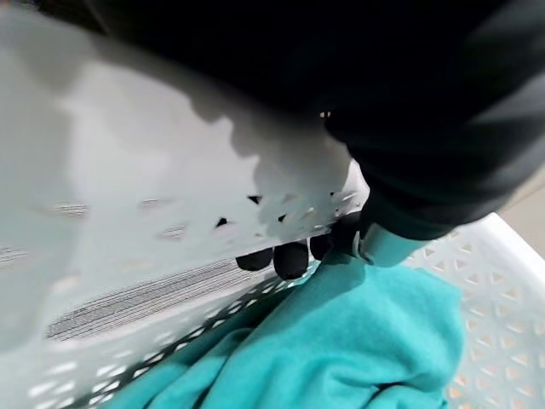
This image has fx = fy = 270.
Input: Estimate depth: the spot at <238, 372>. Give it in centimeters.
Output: approx. 10.7 centimeters
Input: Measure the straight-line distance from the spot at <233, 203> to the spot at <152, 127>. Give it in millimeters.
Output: approx. 25 millimeters
